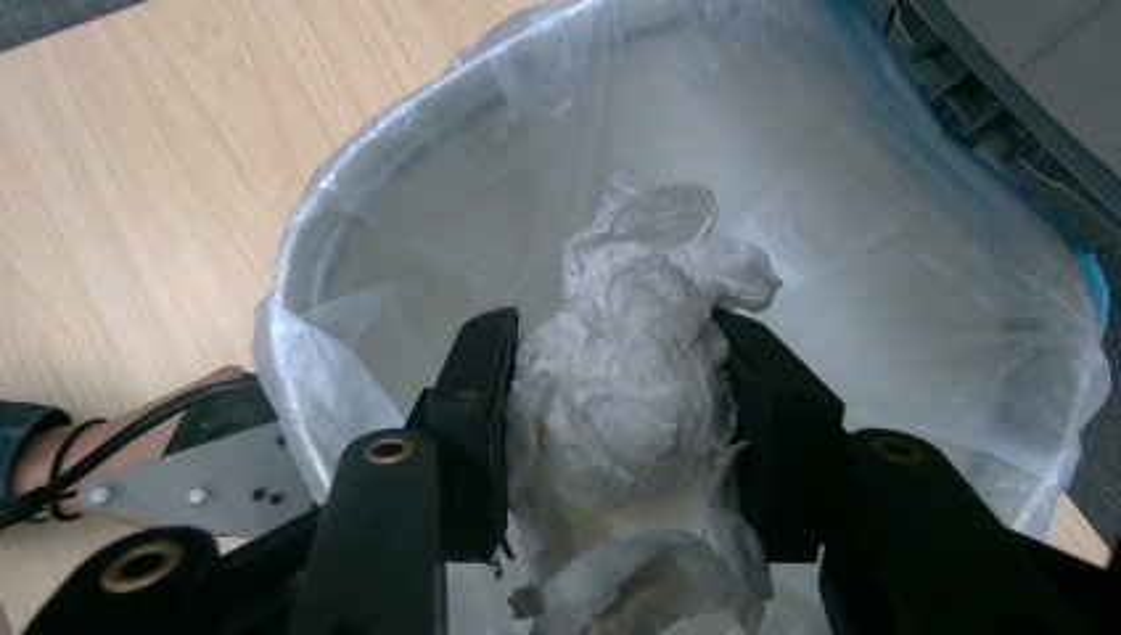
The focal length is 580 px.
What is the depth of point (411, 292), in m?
0.205
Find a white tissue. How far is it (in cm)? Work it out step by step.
Position in the image: (643, 551)
Endpoints: (511, 401), (733, 407)
Size in pixels = √((733 - 511)² + (407 - 401)²) = 222 px
Actual size ≈ 3.2 cm
Distance = focal length × actual size / size in pixels = 580 × 3.2 / 222 = 8.4 cm
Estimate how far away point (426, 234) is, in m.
0.203
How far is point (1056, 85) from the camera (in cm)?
14.6
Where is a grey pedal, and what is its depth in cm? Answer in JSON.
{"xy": [223, 488], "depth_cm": 21.1}
